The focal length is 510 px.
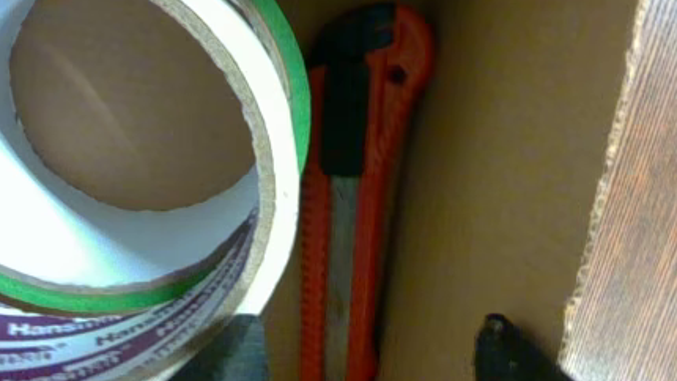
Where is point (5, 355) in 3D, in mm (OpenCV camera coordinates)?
(-62, 31, 102)

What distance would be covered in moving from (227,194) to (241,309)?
7.4cm

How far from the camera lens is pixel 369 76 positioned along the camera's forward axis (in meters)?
0.145

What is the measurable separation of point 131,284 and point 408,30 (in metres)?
0.095

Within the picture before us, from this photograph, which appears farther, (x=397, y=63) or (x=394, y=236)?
(x=394, y=236)

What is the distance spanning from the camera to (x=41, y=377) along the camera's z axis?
10.0 cm

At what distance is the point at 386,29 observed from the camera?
14.1 centimetres

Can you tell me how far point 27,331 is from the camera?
0.108m

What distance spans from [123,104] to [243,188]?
0.044m

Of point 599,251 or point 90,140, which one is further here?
point 599,251

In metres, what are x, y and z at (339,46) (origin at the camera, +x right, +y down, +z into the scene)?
(0.000, -0.042, 0.149)

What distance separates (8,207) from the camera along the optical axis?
0.130 m

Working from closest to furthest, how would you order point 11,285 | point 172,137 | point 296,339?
point 11,285, point 172,137, point 296,339

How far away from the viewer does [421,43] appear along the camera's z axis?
139 millimetres

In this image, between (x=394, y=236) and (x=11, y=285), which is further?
(x=394, y=236)

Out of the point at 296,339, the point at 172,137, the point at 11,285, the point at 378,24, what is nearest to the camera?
the point at 11,285

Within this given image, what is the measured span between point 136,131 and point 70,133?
19 mm

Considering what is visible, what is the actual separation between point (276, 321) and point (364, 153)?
0.072m

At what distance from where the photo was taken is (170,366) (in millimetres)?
95

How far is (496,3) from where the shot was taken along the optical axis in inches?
4.48

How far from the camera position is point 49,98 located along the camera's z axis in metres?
0.155

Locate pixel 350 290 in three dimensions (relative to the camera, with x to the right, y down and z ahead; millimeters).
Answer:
(4, 32, 166)

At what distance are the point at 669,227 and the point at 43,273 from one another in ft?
0.692
